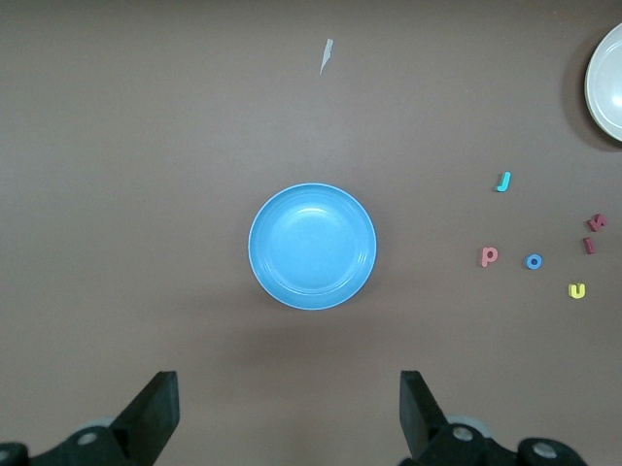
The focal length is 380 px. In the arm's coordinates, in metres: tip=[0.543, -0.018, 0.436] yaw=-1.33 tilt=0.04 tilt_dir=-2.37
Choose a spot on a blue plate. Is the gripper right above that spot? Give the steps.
Blue plate: at (312, 238)
Spot straight below the gripper: (301, 242)
Error right in the picture ≈ 0.018 m
Error up in the picture ≈ 0.006 m
Picture right, in the arm's axes = (cos(yaw), sin(yaw)) = (cos(-1.33), sin(-1.33)) = (0.238, -0.971)
Picture up, in the arm's axes = (-sin(yaw), cos(yaw)) = (0.971, 0.238)
Move = error right * picture right + error up * picture up = 0.018 * (0.238, -0.971) + 0.006 * (0.971, 0.238) = (0.010, -0.016) m
New position = tip + move = (0.543, -0.018) + (0.010, -0.016) = (0.553, -0.034) m
Distance to move = sqrt(0.010^2 + (-0.016)^2) = 0.019 m
Lined up (within 0.02 m)? 0.019 < 0.02, so yes
